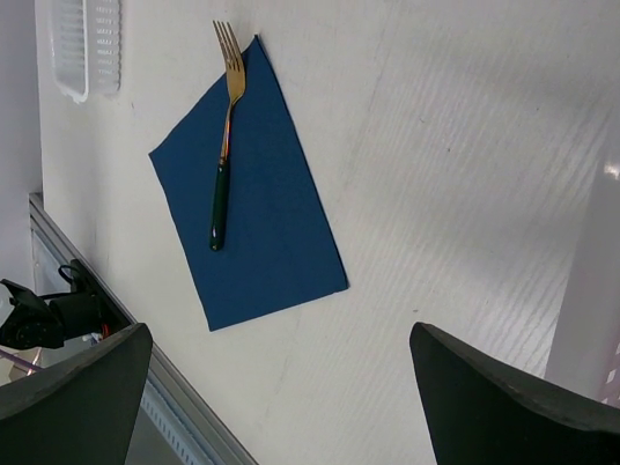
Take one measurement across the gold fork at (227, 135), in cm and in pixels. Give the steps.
Physical span ≈ 16.1 cm
Edges: (226, 222), (229, 25)
Span in pixels = √((229 - 226)² + (222 - 25)²) = 197 px
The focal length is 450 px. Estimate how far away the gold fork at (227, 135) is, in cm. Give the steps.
Depth = focal length × physical span / span in pixels = 450 × 16.1 / 197 = 36.8 cm
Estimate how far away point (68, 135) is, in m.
0.638
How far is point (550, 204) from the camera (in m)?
0.224
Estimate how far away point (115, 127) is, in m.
0.530
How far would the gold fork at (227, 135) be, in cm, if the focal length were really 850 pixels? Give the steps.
Depth = focal length × physical span / span in pixels = 850 × 16.1 / 197 = 69.5 cm
